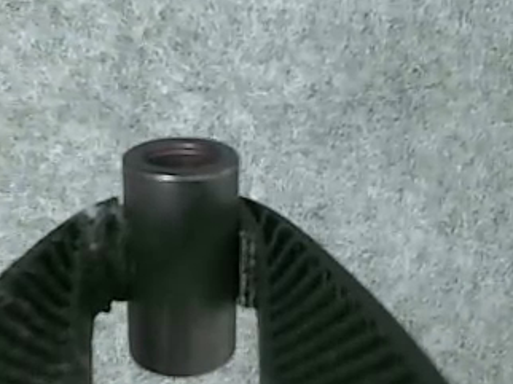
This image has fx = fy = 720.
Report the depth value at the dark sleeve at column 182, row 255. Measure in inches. 4.9
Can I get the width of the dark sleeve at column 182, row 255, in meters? 0.019
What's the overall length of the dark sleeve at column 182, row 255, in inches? 1.7
